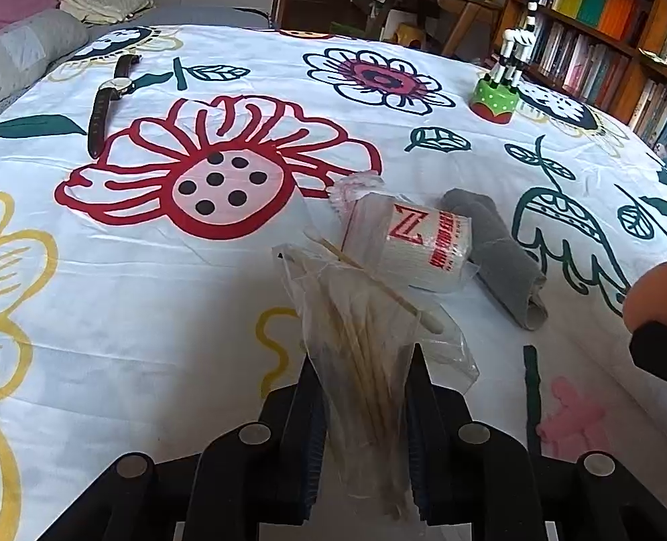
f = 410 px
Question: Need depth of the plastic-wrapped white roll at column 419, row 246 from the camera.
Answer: 17.4 cm

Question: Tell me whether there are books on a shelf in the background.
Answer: Yes, there are.

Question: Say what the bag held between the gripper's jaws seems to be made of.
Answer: Clear plastic

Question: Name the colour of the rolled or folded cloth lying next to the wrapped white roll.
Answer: The cloth is grey.

